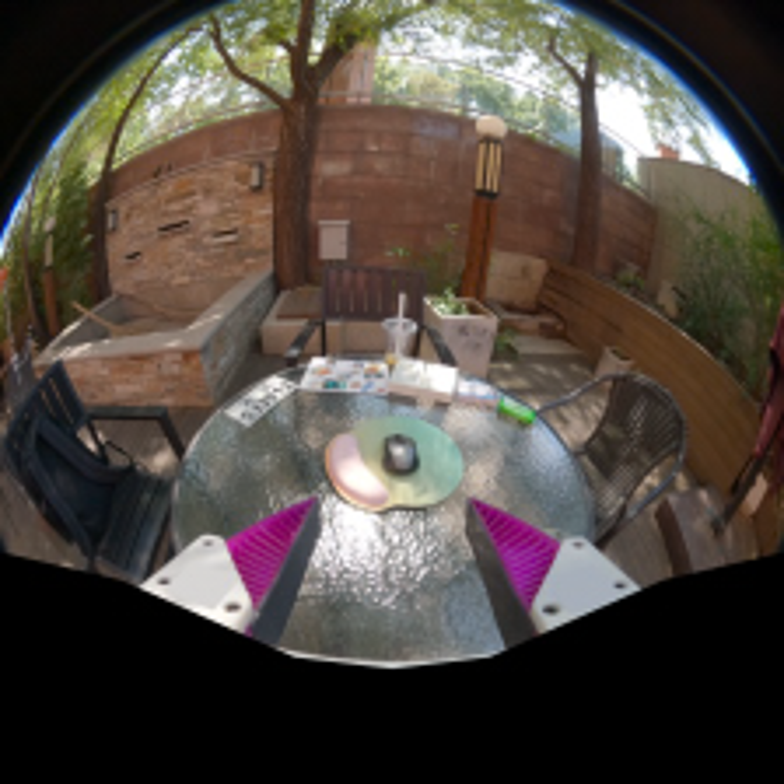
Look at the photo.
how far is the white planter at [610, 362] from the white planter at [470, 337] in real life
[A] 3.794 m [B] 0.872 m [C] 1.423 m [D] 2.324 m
C
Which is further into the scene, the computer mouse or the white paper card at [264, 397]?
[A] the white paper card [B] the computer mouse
A
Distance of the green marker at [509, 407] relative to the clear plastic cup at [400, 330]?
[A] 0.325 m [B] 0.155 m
A
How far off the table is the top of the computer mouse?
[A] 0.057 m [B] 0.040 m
B
